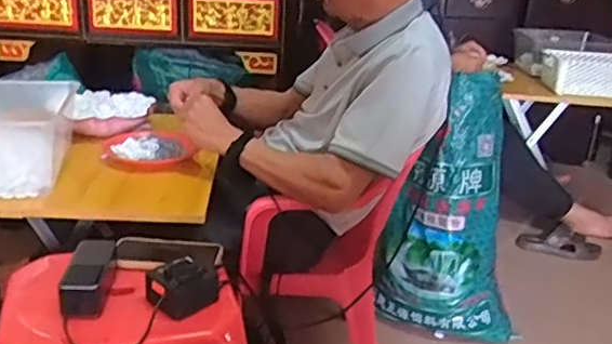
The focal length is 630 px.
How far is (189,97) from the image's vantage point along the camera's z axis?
1185 mm

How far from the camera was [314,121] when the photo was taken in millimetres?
1186

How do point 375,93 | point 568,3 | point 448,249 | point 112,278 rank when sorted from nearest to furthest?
point 112,278 → point 375,93 → point 448,249 → point 568,3

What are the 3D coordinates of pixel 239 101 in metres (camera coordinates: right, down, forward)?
(-0.147, -0.157, 1.373)

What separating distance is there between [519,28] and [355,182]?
1.623 m

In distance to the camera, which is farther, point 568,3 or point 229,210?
point 568,3

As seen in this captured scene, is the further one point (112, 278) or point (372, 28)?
point (372, 28)

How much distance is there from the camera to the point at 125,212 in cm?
108.4

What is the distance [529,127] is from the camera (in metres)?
2.068

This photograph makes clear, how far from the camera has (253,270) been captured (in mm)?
1147

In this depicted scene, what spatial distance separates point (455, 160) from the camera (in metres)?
1.408

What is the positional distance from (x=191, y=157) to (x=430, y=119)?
49.2 cm

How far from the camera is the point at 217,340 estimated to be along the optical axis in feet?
2.733

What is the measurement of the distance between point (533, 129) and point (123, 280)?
1.585 meters

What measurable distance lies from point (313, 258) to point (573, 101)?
1.061m

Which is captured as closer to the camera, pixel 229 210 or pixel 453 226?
pixel 229 210

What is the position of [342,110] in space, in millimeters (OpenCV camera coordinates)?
(63, -108, 1102)

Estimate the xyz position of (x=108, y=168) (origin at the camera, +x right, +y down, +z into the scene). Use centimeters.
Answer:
(-36.4, -0.7, 113.9)

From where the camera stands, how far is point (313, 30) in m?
1.937

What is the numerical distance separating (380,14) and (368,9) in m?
0.034

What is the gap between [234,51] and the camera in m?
1.732

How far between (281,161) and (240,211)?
0.154m

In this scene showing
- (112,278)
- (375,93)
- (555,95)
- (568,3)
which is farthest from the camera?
(568,3)
